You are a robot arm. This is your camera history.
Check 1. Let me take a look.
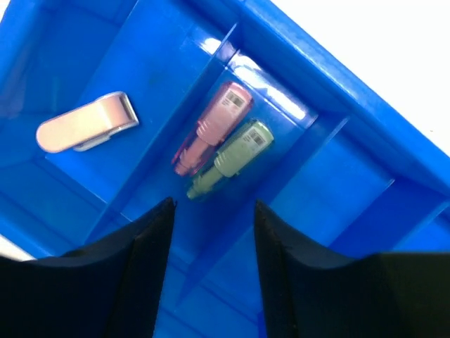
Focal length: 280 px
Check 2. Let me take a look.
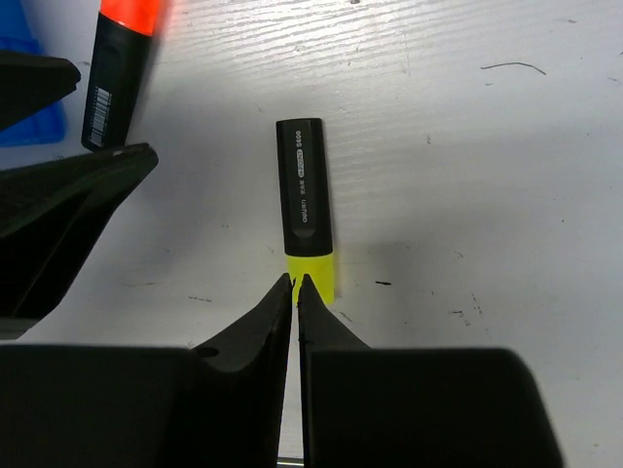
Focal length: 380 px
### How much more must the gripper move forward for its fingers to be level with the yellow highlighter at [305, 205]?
Roughly 0.061 m

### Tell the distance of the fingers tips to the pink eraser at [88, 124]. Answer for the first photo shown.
Roughly 0.105 m

